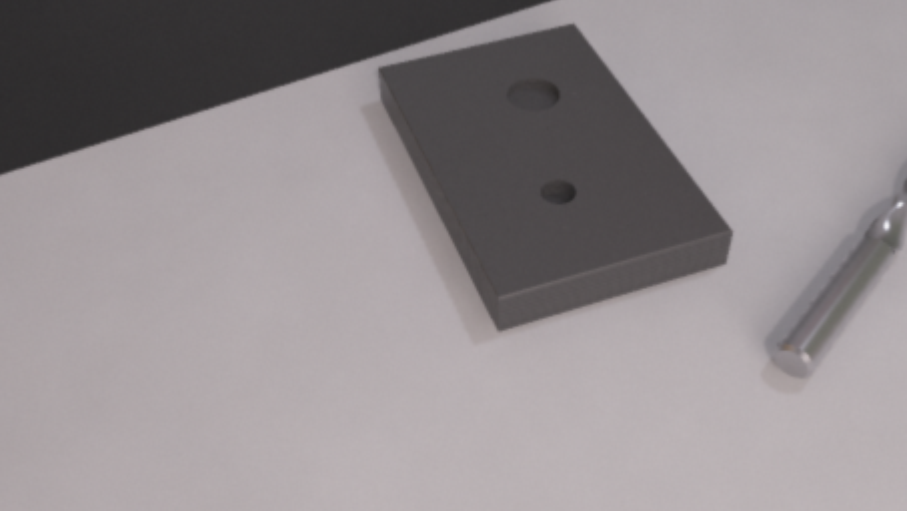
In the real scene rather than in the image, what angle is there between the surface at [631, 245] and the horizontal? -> 0°.
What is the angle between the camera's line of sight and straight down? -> 44°.
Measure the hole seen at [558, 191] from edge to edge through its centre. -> 1.1cm.
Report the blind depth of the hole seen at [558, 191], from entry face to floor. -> 0.5cm.
